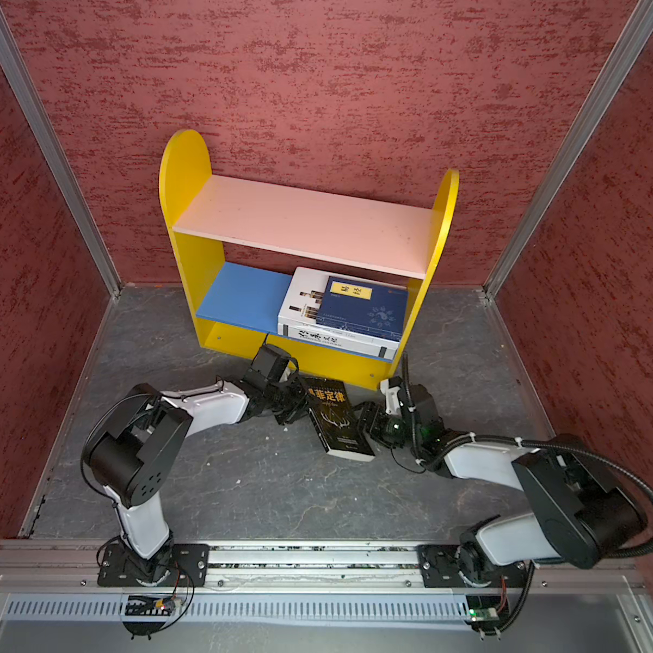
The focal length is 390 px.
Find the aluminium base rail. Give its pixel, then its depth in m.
(310, 584), 0.742 m
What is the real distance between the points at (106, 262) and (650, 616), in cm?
148.3
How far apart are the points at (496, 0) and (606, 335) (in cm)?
69.5
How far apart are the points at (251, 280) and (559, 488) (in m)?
0.81
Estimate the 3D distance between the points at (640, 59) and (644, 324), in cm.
51.9
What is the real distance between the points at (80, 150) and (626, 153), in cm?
119.6
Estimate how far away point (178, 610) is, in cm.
70.9
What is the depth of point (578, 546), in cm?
44.4
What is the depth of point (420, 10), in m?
0.73
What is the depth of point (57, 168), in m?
0.96
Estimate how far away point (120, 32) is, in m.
0.76
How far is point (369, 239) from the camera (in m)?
0.76
